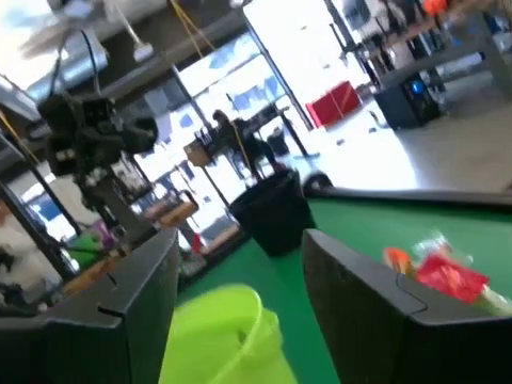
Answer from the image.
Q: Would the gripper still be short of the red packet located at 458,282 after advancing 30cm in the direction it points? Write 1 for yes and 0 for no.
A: 0
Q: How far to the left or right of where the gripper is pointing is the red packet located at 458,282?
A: For the red packet located at 458,282: 20.1cm to the right.
